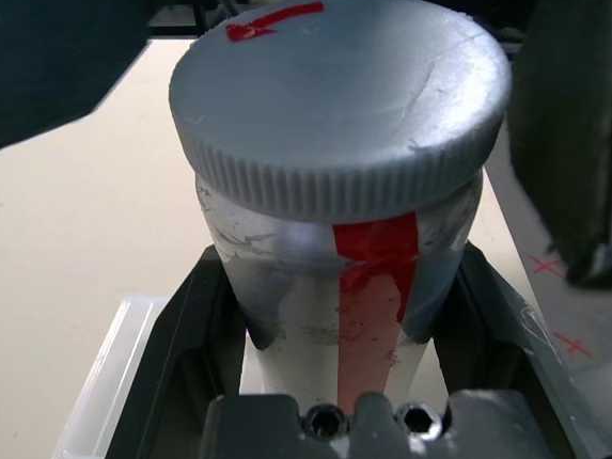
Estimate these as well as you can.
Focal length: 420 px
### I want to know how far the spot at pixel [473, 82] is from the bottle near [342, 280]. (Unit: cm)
3.6 centimetres

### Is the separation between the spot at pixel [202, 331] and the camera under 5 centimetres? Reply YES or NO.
NO

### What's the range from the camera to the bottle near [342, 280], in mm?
69 millimetres

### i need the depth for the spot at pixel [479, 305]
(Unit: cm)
8.5 centimetres

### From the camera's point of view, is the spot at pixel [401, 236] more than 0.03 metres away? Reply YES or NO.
YES

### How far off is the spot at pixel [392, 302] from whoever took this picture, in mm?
75 millimetres

